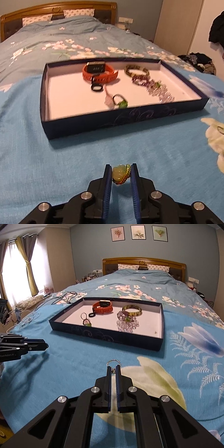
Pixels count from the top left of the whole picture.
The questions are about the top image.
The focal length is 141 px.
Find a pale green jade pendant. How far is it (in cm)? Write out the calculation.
Location: (119, 174)
Edges: (121, 164), (121, 184)
Size in pixels = 184 - 164 = 20 px
Actual size ≈ 1.8 cm
Depth = focal length × actual size / size in pixels = 141 × 1.8 / 20 = 12.7 cm
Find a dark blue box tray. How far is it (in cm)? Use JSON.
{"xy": [82, 127], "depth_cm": 16.9}
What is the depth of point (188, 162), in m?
0.169
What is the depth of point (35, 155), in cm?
14.2
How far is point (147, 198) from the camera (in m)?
0.080
